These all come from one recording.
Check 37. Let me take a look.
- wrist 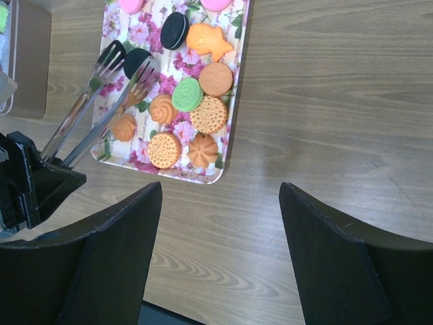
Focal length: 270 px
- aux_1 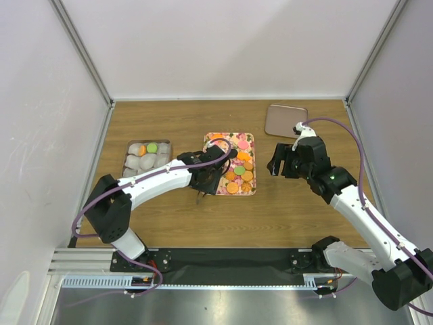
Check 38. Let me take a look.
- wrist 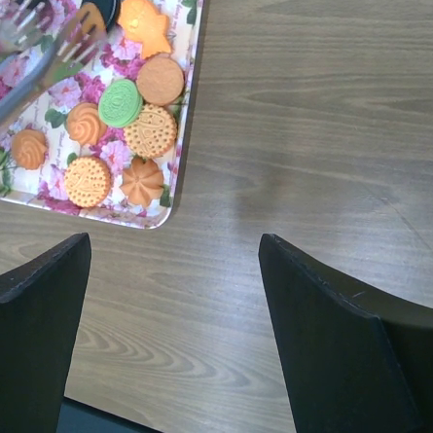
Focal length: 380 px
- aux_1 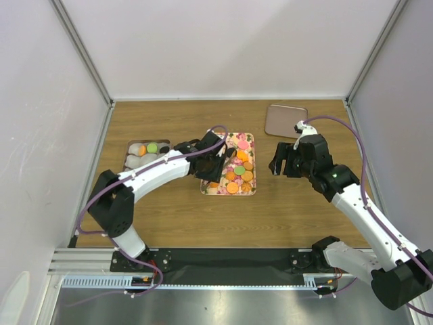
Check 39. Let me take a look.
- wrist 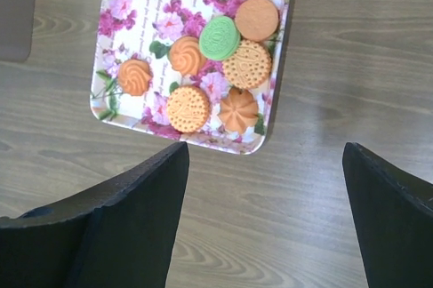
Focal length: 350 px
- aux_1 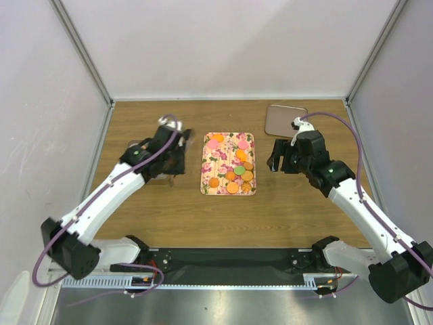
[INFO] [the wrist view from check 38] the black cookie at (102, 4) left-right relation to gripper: Left.
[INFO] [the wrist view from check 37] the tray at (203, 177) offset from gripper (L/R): Left: 2.0 cm.
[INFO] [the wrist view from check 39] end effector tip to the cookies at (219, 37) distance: 20.9 cm.
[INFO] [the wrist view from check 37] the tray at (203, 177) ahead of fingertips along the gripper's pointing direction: 11.9 cm.
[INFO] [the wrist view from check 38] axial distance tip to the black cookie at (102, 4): 26.5 cm.
